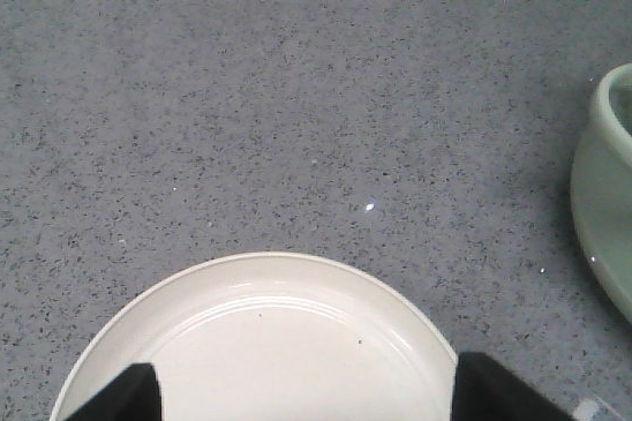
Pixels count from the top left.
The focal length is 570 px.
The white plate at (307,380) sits 0.18 metres from the gripper's fingertips.
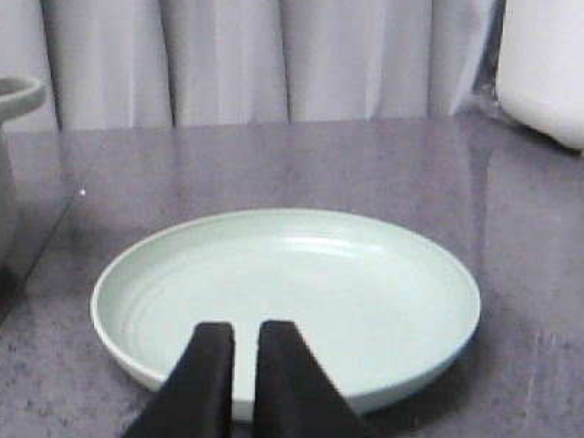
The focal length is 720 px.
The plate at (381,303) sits 0.29 metres from the gripper's fingertips.
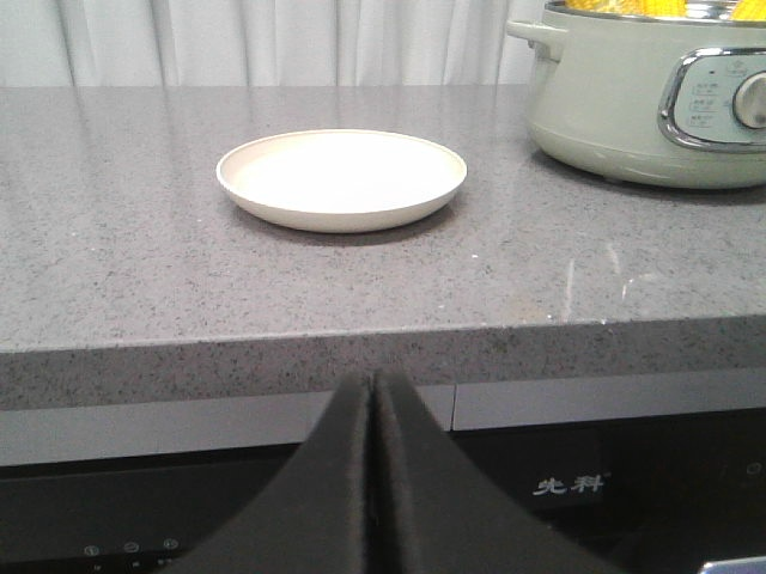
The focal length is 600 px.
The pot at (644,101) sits 0.41 metres from the gripper's fingertips.
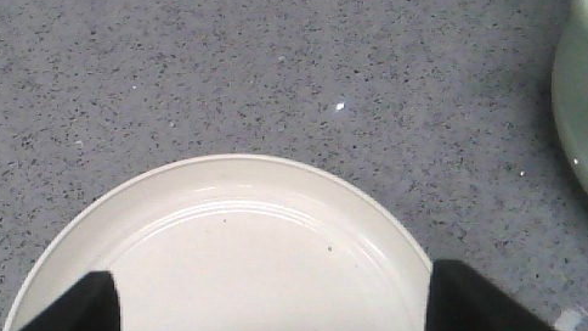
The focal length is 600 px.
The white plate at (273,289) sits 0.18 metres from the gripper's fingertips.
